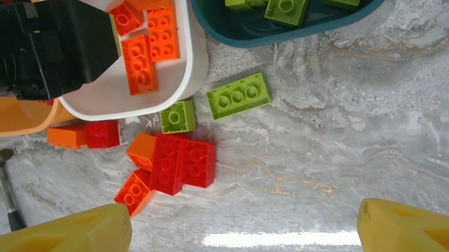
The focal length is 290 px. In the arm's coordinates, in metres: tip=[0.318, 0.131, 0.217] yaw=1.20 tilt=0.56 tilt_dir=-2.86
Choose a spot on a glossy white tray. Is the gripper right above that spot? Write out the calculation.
Glossy white tray: at (191, 67)
Where the gripper would land: (316, 139)
Offset right in the image ≈ -0.095 m
Offset up in the image ≈ 0.067 m
Image right, in the arm's axes = (cos(yaw), sin(yaw)) = (cos(1.20), sin(1.20)) = (0.362, 0.932)
Image up, in the arm's axes = (-sin(yaw), cos(yaw)) = (-0.932, 0.362)
Move = offset right × image right + offset up × image up = -0.095 × (0.362, 0.932) + 0.067 × (-0.932, 0.362) = (-0.097, -0.064) m
New position = tip + move = (0.318, 0.131) + (-0.097, -0.064) = (0.221, 0.067) m
Length of the move = √((-0.097)² + (-0.064)²) = 0.116 m
Lined up (within 0.02 m)? 0.116 ≥ 0.02, so no
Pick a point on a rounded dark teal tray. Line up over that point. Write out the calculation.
Rounded dark teal tray: at (202, 7)
Where the gripper would land: (316, 139)
Offset right in the image ≈ -0.084 m
Offset up in the image ≈ 0.117 m
Image right, in the arm's axes = (cos(yaw), sin(yaw)) = (cos(1.20), sin(1.20)) = (0.362, 0.932)
Image up, in the arm's axes = (-sin(yaw), cos(yaw)) = (-0.932, 0.362)
Move = offset right × image right + offset up × image up = -0.084 × (0.362, 0.932) + 0.117 × (-0.932, 0.362) = (-0.139, -0.036) m
New position = tip + move = (0.318, 0.131) + (-0.139, -0.036) = (0.179, 0.095) m
Length of the move = √((-0.139)² + (-0.036)²) = 0.144 m
Lined up before moving (within 0.02 m)? 0.144 ≥ 0.02, so no
